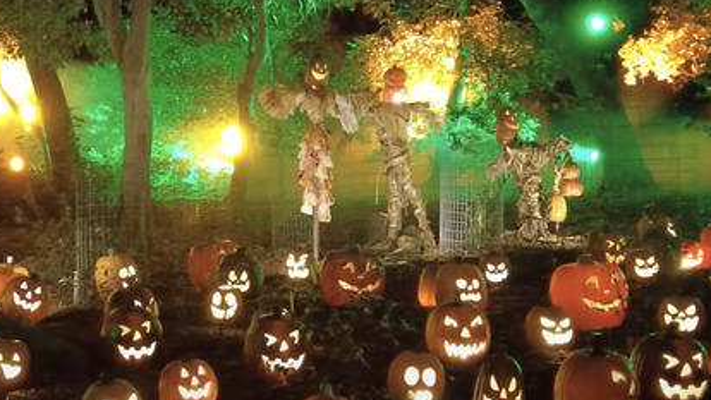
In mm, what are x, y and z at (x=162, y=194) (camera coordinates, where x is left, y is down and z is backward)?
(5087, -121, -28219)

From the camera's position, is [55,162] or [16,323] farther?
[55,162]

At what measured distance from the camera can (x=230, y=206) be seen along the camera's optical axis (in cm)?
2240

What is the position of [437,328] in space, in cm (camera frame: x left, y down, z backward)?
(-72, 114, -925)

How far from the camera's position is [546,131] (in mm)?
22789

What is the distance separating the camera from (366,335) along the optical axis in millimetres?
10599

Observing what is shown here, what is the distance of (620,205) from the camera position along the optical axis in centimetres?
2043

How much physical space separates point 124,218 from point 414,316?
512 centimetres

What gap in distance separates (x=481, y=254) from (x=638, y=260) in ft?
9.34

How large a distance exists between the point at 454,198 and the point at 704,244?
181 inches

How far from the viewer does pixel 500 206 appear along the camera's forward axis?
17272 mm

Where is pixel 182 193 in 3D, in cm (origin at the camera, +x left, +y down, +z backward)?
(466, -17, -2890)

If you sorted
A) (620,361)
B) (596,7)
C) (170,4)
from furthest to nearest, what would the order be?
(596,7) → (170,4) → (620,361)

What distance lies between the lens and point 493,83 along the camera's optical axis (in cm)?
2106

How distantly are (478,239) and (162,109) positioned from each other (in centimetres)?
1566

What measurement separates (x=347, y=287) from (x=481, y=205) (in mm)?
5698

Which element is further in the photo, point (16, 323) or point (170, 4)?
point (170, 4)

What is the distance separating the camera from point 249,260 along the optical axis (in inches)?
497

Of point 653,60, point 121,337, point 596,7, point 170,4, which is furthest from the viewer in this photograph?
point 596,7

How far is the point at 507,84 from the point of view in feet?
70.3

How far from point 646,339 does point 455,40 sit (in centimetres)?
1284

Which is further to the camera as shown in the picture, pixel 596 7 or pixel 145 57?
pixel 596 7

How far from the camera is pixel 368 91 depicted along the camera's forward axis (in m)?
15.2
